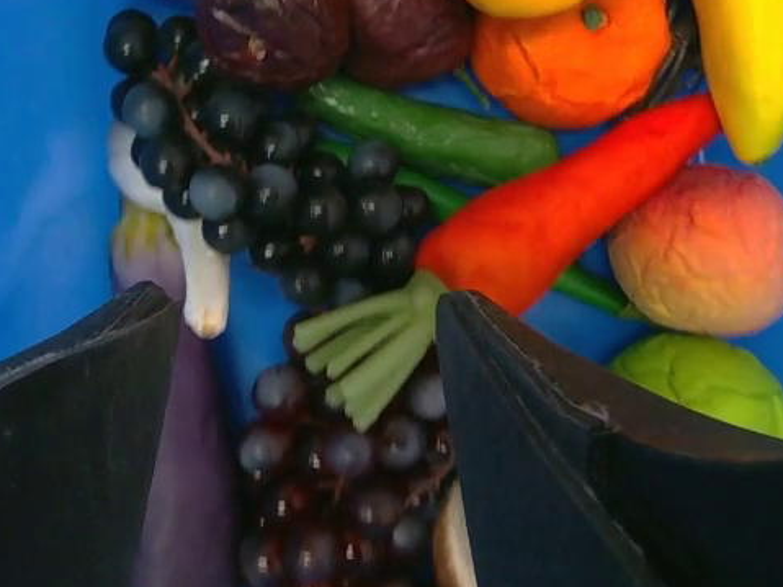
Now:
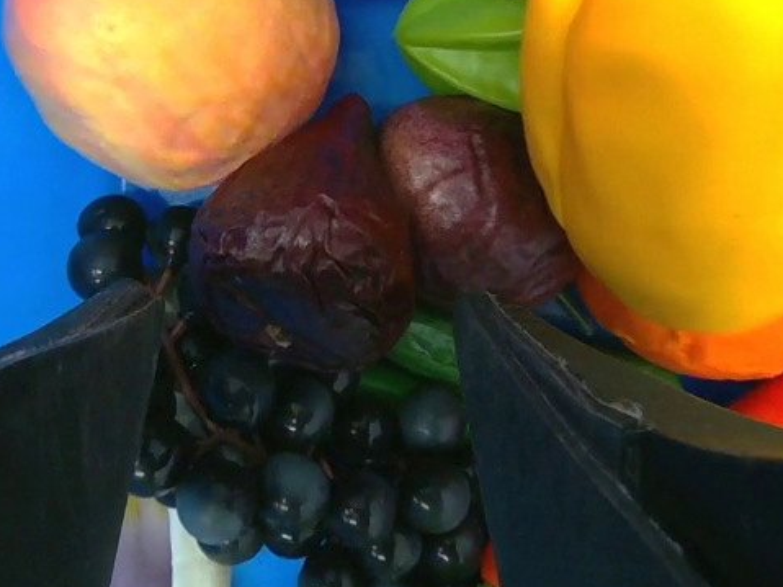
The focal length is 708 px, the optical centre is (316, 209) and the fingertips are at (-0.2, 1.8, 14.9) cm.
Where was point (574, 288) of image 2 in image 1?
[469, 63]
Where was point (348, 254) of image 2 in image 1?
out of view
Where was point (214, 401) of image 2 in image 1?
[213, 128]
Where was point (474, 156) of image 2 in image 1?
out of view
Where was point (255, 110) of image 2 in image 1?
out of view
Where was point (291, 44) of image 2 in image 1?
out of view
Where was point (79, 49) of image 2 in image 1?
out of view
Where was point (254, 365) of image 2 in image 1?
[240, 100]
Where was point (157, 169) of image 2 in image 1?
out of view
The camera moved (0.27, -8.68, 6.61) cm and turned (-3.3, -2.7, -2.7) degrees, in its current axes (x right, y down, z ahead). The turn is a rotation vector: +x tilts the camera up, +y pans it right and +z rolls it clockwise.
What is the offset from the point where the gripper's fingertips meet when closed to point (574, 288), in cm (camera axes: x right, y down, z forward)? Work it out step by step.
Match in image 1: (469, 63)
Lens distortion: small
Corrected for the turn = (469, 63) rotated by (3.3, 2.7, 2.7) degrees = (515, 26)
Disparity in y = 26 − 288 = -262 px
Pixels from centre = 26 − 209 = -183 px
Depth = (focal length × move down − pixels from centre × move ahead) ÷ disparity = (708 × (-8.68) − (-183) × 6.61) ÷ (-262) = (-6145.44 − (-1209.63)) ÷ (-262) = -4935.81 ÷ (-262) = 18.8 cm
Right of the camera = (x − centre x) × depth ÷ focal length = (574 − 316) × 18.8 ÷ 708 = 6.9 cm
Down from the camera = (y − centre y) × depth ÷ focal length = (288 − 209) × 18.8 ÷ 708 = 2.1 cm
Offset = (right, down, depth) − fingertips = (6.9, 2.1, 18.8) − (-0.2, 1.8, 14.9) = (7.1, 0.3, 3.9) cm
Would closing now pinch that exact spot? no
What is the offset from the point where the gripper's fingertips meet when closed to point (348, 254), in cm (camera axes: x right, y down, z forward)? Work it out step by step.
Match in image 1: out of view, so can't triangulate
Depth by eye ≈ 13.8 cm
Right of the camera = (x − centre x) × depth ÷ focal length = (348 − 316) × 13.8 ÷ 708 = 0.6 cm
Down from the camera = (y − centre y) × depth ÷ focal length = (254 − 209) × 13.8 ÷ 708 = 0.9 cm
Offset = (right, down, depth) − fingertips = (0.6, 0.9, 13.8) − (-0.2, 1.8, 14.9) = (0.8, -0.9, -1.1) cm
Would closing now pinch that exact spot? maybe
